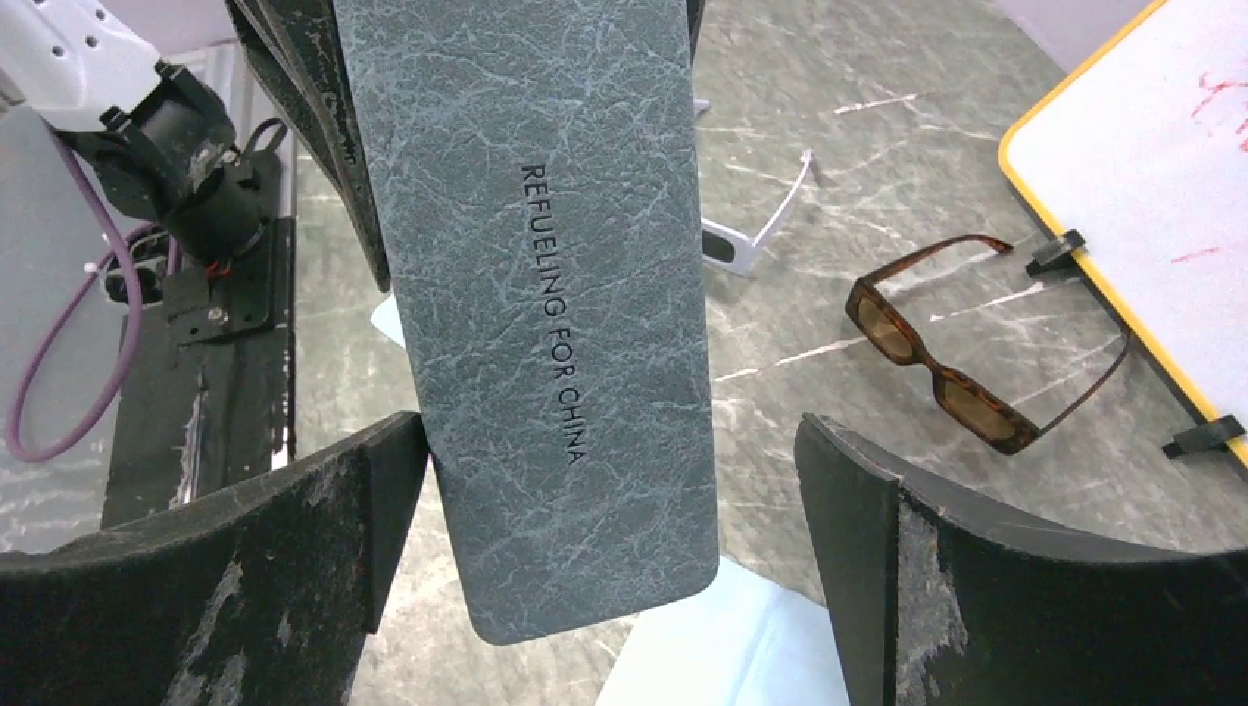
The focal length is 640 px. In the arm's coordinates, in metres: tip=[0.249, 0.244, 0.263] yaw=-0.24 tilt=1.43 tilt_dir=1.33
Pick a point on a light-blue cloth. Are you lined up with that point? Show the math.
Light-blue cloth: at (735, 646)
Spot straight below the gripper: (611, 430)
Offset right in the image ~ 0.050 m
Offset up in the image ~ -0.016 m
Image right, in the arm's axes = (cos(yaw), sin(yaw)) = (cos(-0.24), sin(-0.24)) = (0.971, -0.238)
Image up, in the arm's axes = (-sin(yaw), cos(yaw)) = (0.238, 0.971)
Move = offset right * image right + offset up * image up = 0.050 * (0.971, -0.238) + (-0.016) * (0.238, 0.971) = (0.045, -0.027) m
New position = tip + move = (0.249, 0.244) + (0.045, -0.027) = (0.294, 0.217) m
Distance to move = sqrt(0.045**2 + (-0.027)**2) = 0.052 m
Lined up (within 0.02 m)? 0.052 >= 0.02, so no
